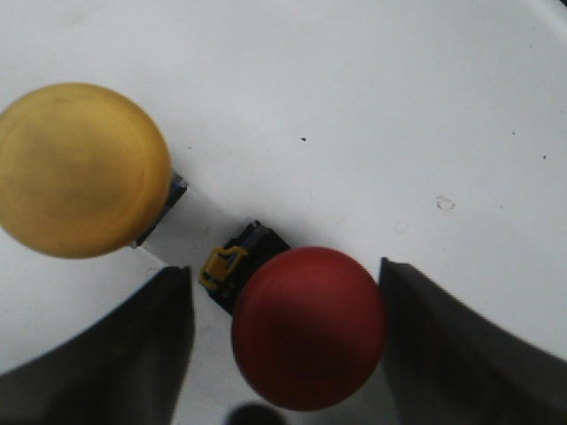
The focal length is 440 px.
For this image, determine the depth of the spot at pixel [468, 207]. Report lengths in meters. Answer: Approximately 0.20 m.
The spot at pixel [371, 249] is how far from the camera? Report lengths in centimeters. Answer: Its depth is about 19 cm.
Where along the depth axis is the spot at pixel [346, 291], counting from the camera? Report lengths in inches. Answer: It's about 4 in away.
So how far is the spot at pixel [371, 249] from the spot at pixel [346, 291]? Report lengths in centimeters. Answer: Around 9 cm.
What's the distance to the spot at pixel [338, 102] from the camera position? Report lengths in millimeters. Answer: That's 186 mm.
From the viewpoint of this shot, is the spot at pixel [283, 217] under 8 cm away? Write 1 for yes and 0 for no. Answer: 0
